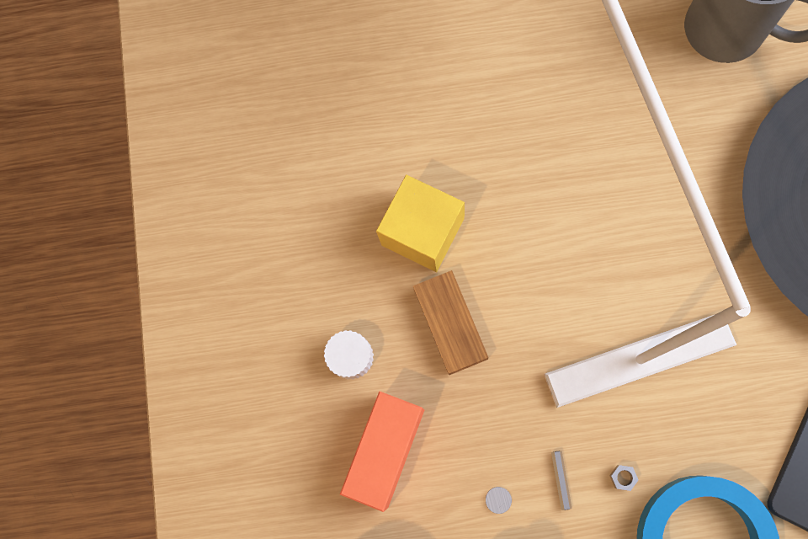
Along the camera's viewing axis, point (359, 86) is 81.6 cm out.
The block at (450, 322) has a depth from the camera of 74.7 cm.
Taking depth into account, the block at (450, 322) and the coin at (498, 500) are 15.4 cm apart.
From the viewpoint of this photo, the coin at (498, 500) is 73.2 cm away.
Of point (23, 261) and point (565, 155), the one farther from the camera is point (23, 261).
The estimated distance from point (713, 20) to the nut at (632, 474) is 38.9 cm.
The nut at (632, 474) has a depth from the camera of 72.1 cm.
